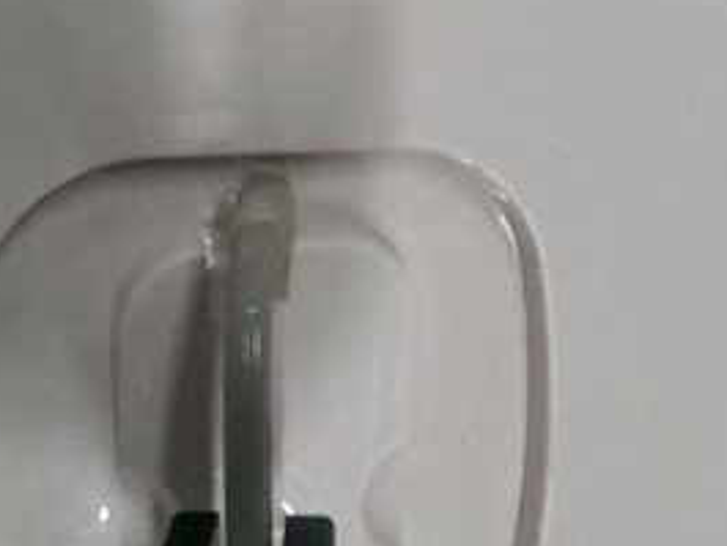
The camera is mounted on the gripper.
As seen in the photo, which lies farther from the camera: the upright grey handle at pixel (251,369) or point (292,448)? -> Point (292,448).
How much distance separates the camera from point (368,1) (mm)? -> 154 millimetres.
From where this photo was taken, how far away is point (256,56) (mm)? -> 152 millimetres.
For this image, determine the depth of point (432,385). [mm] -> 182 millimetres.
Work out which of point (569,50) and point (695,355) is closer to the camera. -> Point (569,50).
